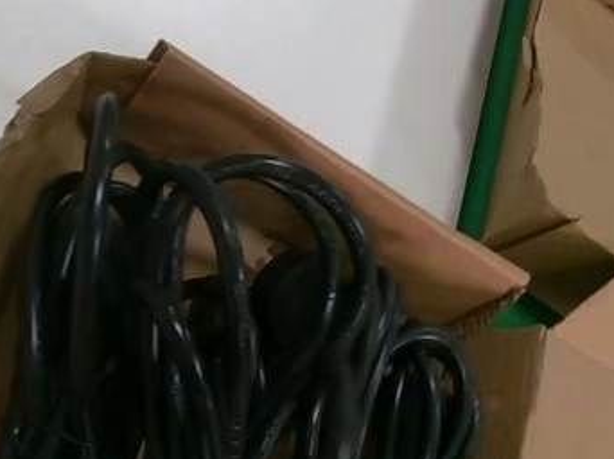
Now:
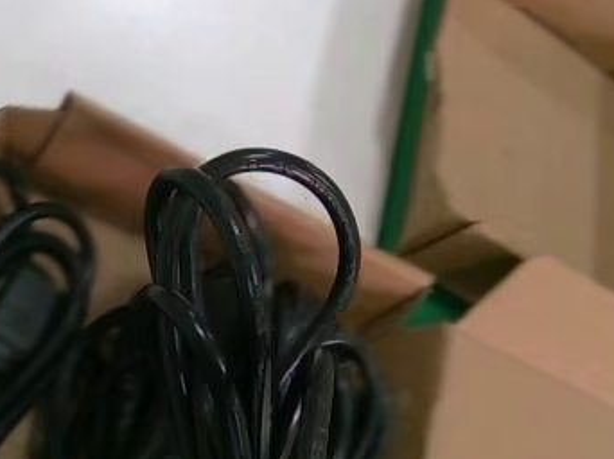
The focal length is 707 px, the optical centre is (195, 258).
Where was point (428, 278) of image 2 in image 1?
[522, 276]
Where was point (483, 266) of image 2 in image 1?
[580, 268]
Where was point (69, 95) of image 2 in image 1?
[159, 45]
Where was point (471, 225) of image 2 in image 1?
[569, 222]
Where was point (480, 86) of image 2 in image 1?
[564, 82]
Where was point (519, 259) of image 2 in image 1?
out of view
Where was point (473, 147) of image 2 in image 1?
[556, 145]
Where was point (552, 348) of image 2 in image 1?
out of view
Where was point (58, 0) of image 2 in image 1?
out of view
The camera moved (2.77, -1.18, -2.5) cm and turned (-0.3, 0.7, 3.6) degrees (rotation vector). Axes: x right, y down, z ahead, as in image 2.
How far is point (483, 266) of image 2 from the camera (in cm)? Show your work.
In image 1: (580, 268)
Lens distortion: small
Corrected for the turn = (580, 268) rotated by (0.3, -0.7, -3.6) degrees = (569, 240)
Disparity in x = 569 - 483 = 86 px
Pixels from centre = 569 - 195 = 374 px
Depth = (focal length * move right - pixels from centre * move ahead) / disparity = (707 * 2.77 - 374 * (-2.5)) / 86 = (1958.39 - (-935)) / 86 = 2893.39 / 86 = 33.6 cm
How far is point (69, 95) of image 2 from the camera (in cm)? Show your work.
In image 1: (159, 45)
Lens distortion: small
Corrected for the turn = (159, 45) rotated by (0.3, -0.7, -3.6) degrees = (137, 44)
Disparity in x = 137 - 69 = 68 px
Pixels from centre = 137 - 195 = -58 px
Depth = (focal length * move right - pixels from centre * move ahead) / disparity = (707 * 2.77 - (-58) * (-2.5)) / 68 = (1958.39 - 145) / 68 = 1813.39 / 68 = 26.7 cm
